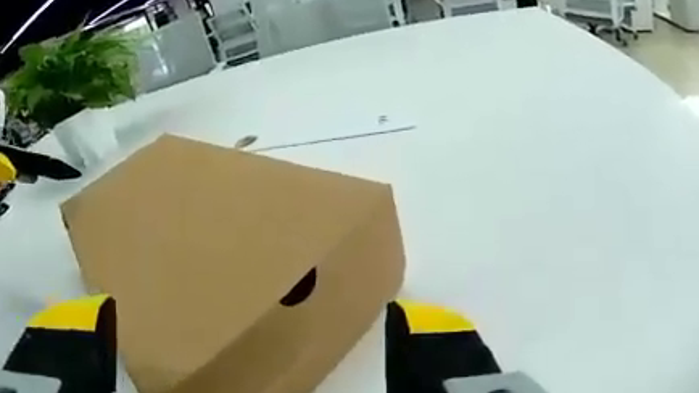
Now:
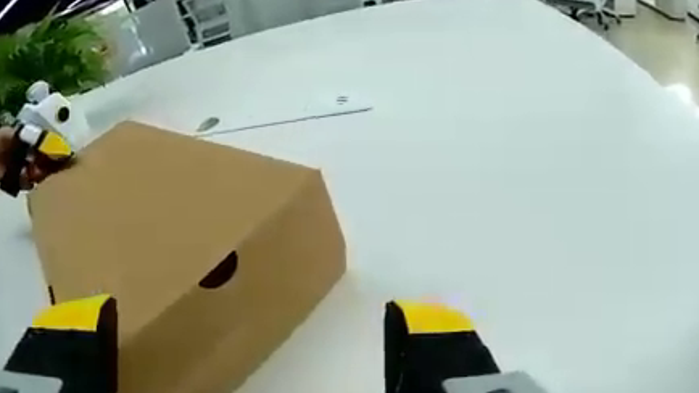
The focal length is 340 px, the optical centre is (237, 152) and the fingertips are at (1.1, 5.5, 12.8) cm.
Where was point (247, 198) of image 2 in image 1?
[318, 214]
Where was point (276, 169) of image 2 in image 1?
[345, 185]
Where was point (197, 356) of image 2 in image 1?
[268, 377]
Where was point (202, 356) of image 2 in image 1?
[272, 377]
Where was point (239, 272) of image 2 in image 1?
[316, 288]
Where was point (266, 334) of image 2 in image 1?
[329, 353]
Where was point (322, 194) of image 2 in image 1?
[392, 209]
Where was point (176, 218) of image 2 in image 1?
[242, 234]
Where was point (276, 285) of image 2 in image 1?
[345, 303]
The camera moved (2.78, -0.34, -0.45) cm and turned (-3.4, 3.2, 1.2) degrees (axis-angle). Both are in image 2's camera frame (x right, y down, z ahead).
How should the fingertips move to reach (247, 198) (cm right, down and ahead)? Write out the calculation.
Same point in image 1: (318, 214)
Lens distortion: small
With the camera's turn undone = (318, 214) rotated by (3.4, -3.2, -1.2) degrees = (299, 191)
Disparity in x = 299 - 247 = 52 px
Pixels from centre = 299 - 237 = 62 px
Depth = (focal length * move right - pixels from centre * move ahead) / disparity = (340 * 2.78 - 62 * (-0.45)) / 52 = (945.2 - (-27.9)) / 52 = 973.1 / 52 = 18.7 cm
Right of the camera = (x - centre x) * depth / focal length = (247 - 237) * 18.7 / 340 = 0.6 cm
Down from the camera = (y - centre y) * depth / focal length = (198 - 152) * 18.7 / 340 = 2.5 cm
Offset = (right, down, depth) - fingertips = (0.6, 2.5, 18.7) - (1.1, 5.5, 12.8) = (-0.5, -3.0, 5.9) cm
Between the fingers? no
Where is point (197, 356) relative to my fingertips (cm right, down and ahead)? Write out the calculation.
Same point in image 1: (268, 377)
Lens distortion: too large to triangulate
Depth ≈ 14.3 cm
Right of the camera ≈ -2.0 cm
Down from the camera ≈ 10.0 cm
Offset = (right, down, depth) - fingertips = (-2.0, 10.0, 14.3) - (1.1, 5.5, 12.8) = (-3.1, 4.5, 1.5) cm
Between the fingers? no
